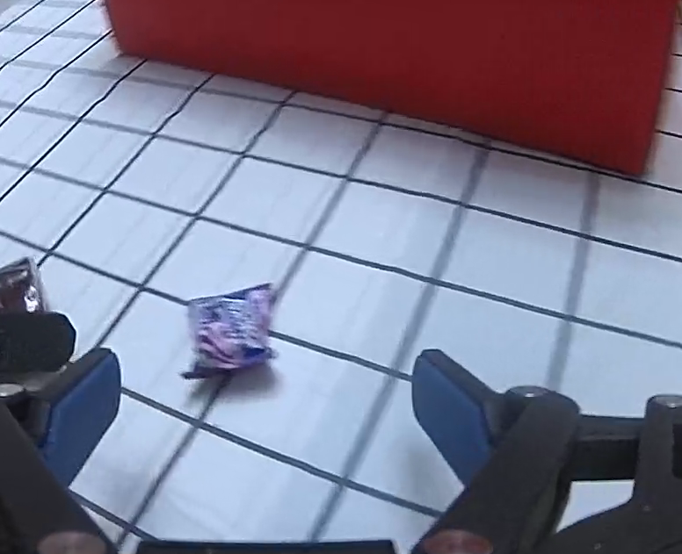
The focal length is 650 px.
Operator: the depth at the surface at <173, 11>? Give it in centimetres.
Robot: 29.5
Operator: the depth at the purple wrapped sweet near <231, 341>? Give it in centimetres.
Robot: 19.5
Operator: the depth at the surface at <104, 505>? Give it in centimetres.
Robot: 17.3
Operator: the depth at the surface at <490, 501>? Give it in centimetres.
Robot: 7.1
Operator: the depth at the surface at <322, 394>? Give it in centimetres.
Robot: 19.6
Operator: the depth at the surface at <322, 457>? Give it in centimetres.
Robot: 18.2
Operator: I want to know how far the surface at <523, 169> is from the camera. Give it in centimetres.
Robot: 25.5
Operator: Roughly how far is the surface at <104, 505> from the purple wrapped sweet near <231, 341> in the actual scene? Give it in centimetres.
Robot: 6.3
